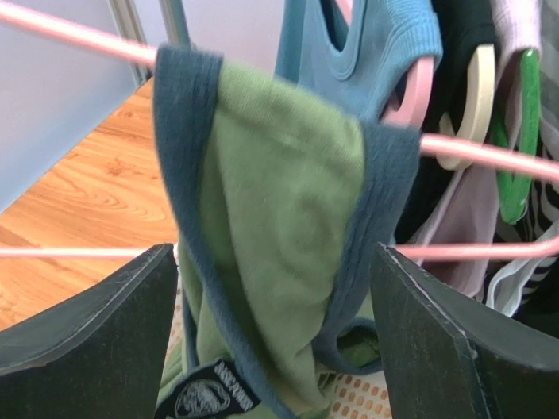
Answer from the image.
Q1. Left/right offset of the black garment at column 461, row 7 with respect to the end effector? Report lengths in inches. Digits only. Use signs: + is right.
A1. 3.3

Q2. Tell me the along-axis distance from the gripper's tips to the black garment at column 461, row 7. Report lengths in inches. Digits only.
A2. 5.2

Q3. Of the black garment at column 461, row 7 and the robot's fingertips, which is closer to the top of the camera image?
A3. the black garment at column 461, row 7

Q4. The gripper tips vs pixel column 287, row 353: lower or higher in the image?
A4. higher

